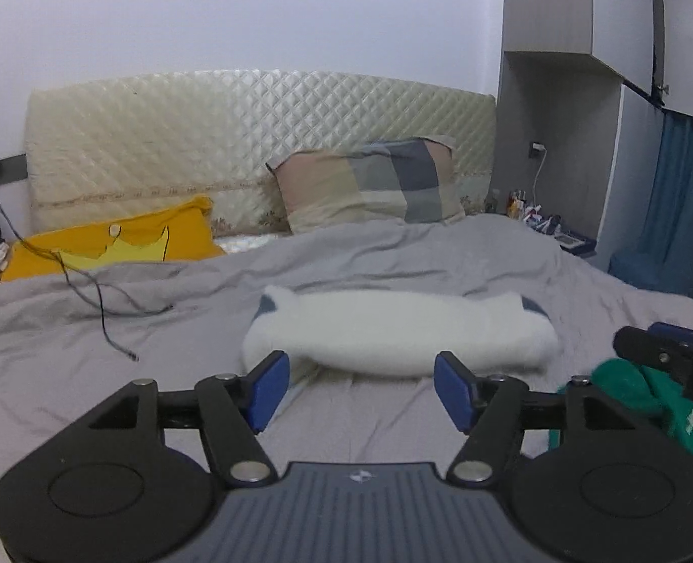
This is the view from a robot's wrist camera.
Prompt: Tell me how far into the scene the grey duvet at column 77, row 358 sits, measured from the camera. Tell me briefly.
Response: Depth: 50.9 centimetres.

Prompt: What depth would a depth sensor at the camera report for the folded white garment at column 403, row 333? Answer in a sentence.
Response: I'd estimate 55.2 centimetres.

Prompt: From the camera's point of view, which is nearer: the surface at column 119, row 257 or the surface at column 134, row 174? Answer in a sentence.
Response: The surface at column 119, row 257 is the nearer one.

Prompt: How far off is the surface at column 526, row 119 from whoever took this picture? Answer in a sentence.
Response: I'd say 156.9 centimetres.

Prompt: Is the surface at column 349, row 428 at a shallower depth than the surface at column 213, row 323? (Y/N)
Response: Y

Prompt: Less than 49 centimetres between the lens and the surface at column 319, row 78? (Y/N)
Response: N

